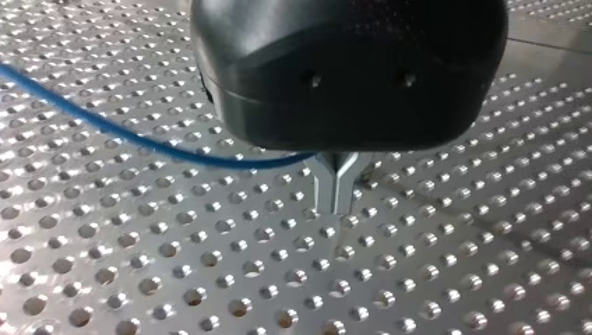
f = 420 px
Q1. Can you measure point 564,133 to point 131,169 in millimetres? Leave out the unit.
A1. 280

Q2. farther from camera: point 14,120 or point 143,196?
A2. point 14,120

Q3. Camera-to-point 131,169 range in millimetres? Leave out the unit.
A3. 231

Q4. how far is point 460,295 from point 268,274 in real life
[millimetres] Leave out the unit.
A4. 87

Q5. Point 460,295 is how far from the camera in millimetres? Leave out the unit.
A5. 193

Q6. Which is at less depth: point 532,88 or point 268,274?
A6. point 268,274

